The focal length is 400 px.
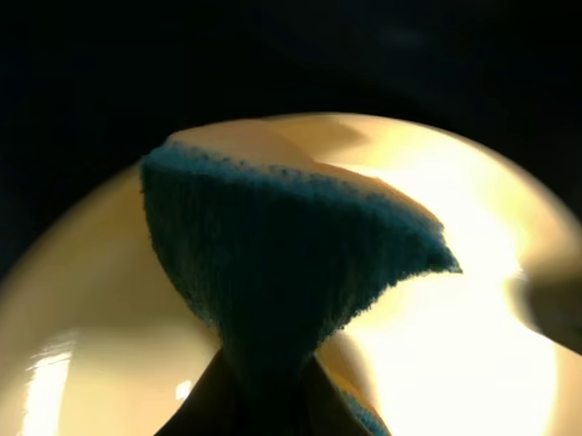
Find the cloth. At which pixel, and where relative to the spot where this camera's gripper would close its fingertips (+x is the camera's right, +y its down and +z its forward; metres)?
(286, 267), offset (0.007, -0.025, -0.021)

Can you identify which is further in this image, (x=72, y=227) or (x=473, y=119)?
(x=473, y=119)

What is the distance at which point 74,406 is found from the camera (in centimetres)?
10.8

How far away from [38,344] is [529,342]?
0.150 metres

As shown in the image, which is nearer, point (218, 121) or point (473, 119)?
point (218, 121)

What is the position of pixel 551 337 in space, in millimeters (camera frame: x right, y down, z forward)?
(81, 37, 128)

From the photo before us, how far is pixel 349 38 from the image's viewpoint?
0.114 meters

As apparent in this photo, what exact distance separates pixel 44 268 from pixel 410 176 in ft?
0.352

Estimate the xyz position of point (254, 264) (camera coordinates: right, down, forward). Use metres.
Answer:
(-0.007, 0.009, 0.075)

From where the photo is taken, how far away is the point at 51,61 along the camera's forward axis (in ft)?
0.315

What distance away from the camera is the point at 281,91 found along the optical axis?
0.369 feet

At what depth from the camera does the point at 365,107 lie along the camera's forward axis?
12.0 centimetres

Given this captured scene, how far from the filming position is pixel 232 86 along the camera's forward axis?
0.357ft

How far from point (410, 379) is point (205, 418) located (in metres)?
0.088

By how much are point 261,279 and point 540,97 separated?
0.118m

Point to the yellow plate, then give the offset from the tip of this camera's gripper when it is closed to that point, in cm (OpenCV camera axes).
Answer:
(81, 353), offset (-5.2, 0.5, 1.4)

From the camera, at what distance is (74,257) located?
104mm

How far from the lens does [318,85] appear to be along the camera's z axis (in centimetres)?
11.5
